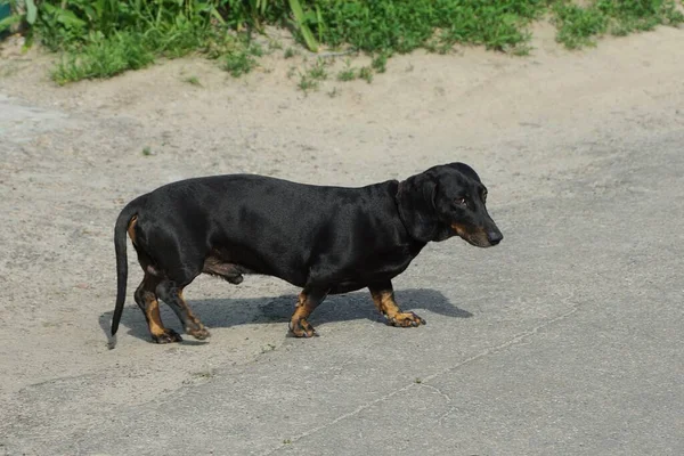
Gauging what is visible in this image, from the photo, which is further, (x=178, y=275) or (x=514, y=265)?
(x=514, y=265)

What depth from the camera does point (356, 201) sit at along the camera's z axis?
21.1 feet

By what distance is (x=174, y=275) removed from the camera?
20.5 ft

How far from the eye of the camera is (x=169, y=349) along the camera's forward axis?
6.34m

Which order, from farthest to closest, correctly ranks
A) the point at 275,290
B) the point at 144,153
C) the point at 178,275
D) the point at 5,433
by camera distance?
the point at 144,153 > the point at 275,290 > the point at 178,275 > the point at 5,433

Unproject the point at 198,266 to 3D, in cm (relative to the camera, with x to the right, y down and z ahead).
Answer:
(-76, 20, 631)

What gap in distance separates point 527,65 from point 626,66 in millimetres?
990

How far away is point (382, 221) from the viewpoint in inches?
250

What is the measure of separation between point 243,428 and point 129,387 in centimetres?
78

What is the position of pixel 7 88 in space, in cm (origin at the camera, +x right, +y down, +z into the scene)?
(-300, -125, 1066)

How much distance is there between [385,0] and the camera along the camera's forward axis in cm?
1148

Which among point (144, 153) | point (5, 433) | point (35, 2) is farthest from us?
point (35, 2)

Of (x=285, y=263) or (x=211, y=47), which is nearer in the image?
(x=285, y=263)

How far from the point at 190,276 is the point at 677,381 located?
2.53 meters

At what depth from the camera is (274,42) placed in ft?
37.2

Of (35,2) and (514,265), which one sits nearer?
(514,265)

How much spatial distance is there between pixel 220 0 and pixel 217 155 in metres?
2.36

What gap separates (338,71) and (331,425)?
6.23m

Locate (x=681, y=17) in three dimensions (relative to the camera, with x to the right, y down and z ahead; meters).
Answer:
(3.54, -2.20, 12.40)

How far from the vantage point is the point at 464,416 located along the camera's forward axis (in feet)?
17.7

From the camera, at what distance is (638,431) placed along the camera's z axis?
5.23 metres

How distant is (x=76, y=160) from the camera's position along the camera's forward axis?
30.5 feet

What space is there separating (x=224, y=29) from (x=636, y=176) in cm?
424
